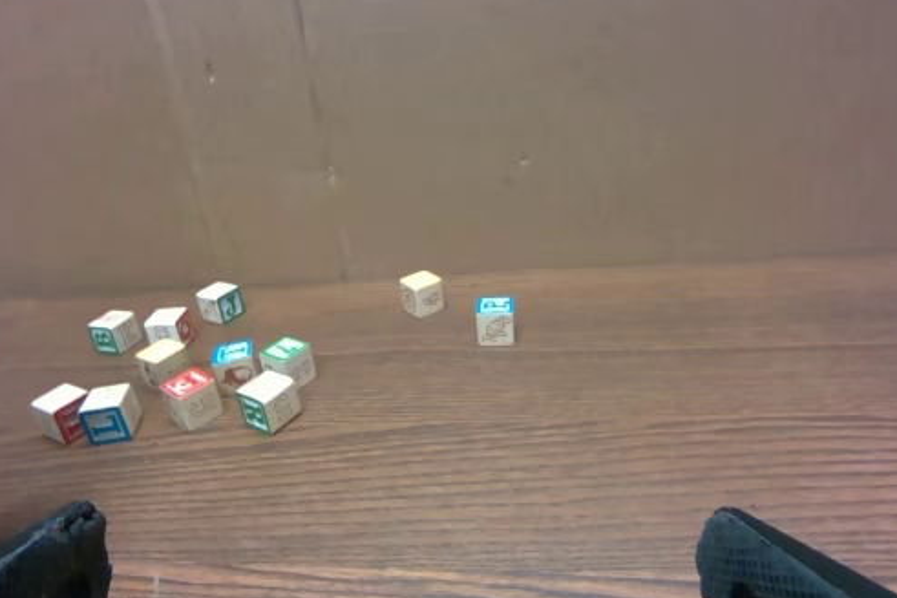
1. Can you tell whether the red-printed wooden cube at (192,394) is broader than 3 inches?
No.
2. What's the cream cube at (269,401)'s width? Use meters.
About 0.044 meters.
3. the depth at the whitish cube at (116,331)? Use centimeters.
About 54.4 centimeters.
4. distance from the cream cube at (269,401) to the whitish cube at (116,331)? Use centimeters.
About 22.7 centimeters.
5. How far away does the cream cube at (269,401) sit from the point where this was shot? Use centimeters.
About 40.7 centimeters.
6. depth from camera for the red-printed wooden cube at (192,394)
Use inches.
About 16.8 inches.
